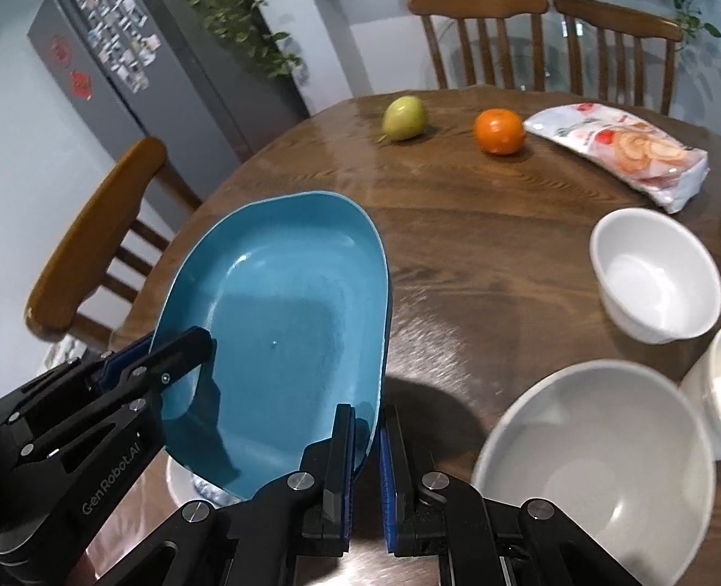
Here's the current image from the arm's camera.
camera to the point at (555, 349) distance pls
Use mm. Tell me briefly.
Around 212 mm.
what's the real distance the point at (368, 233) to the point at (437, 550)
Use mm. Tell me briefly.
Looks like 120 mm.
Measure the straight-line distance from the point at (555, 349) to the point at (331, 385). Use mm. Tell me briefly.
My estimate is 167 mm.
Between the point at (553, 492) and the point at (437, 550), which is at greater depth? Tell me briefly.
The point at (553, 492) lies farther out.
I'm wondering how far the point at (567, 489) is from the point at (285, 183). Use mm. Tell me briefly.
Straight line: 461 mm.
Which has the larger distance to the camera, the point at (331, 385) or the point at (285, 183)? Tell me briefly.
Probably the point at (285, 183).
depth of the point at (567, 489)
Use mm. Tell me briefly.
About 151 mm from the camera.
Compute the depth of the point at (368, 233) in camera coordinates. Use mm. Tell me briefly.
Depth: 146 mm.
